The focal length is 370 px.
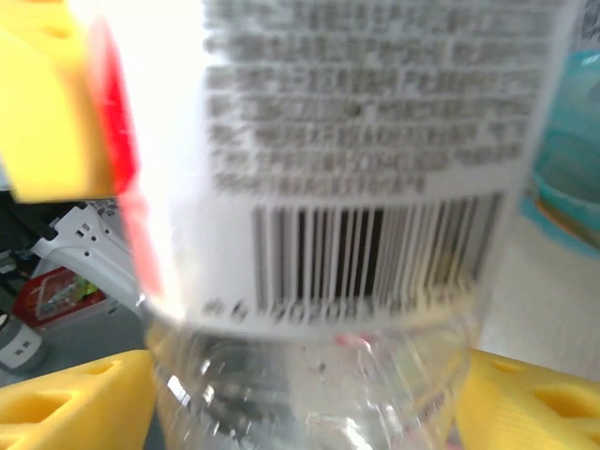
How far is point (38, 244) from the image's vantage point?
1.242 ft

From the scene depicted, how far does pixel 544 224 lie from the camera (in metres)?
0.262

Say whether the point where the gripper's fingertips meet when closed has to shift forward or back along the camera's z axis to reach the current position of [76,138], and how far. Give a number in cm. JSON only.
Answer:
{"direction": "back", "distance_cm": 4.6}

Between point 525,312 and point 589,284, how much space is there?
0.110 m

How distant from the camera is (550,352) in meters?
0.370

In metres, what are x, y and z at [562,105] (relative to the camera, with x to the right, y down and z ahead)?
(0.270, -0.127, 0.375)

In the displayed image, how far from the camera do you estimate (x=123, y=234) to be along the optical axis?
1.413 feet

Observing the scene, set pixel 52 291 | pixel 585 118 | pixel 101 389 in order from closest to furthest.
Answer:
pixel 101 389 → pixel 585 118 → pixel 52 291

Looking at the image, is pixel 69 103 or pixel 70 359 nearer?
pixel 69 103

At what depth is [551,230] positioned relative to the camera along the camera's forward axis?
26.0 cm

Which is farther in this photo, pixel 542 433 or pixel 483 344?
pixel 483 344

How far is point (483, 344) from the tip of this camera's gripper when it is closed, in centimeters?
47.6

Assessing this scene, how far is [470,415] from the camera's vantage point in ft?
0.275

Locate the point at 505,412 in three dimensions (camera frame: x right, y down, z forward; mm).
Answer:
(39, 35, 70)

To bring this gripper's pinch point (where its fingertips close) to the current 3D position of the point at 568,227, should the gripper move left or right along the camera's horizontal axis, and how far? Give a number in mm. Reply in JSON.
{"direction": "right", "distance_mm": 181}

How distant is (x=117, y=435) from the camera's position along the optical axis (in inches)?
3.00

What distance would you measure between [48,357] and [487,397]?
87.0 cm

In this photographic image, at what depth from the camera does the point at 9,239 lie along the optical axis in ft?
1.190

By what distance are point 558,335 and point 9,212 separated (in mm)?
536

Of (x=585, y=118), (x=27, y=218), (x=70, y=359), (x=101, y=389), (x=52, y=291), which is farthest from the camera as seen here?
(x=52, y=291)

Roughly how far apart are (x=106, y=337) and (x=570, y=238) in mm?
763

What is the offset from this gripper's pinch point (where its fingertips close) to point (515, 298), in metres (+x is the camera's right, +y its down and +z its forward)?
(0.224, 0.037, 0.289)

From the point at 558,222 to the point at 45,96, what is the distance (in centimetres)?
29.4

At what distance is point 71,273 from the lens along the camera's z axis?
35.27 inches

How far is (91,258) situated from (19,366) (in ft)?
1.549

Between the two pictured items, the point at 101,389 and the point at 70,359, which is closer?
the point at 101,389

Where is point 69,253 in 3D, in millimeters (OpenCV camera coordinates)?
(-246, 26, 390)
